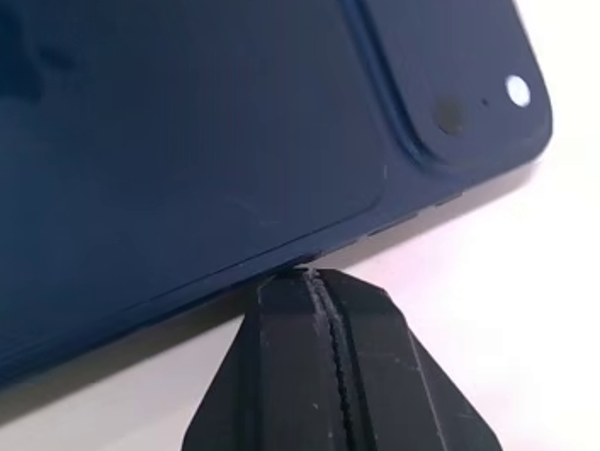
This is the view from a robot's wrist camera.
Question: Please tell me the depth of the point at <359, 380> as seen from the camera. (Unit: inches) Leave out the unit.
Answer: 2.7

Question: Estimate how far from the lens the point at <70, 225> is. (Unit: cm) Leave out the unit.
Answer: 8.1

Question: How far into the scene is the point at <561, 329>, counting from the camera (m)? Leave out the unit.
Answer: 0.134

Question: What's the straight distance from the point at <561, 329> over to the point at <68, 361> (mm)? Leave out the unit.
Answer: 96

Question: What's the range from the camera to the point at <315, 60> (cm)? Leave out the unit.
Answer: 10.6

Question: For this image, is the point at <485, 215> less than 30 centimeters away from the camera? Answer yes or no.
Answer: yes

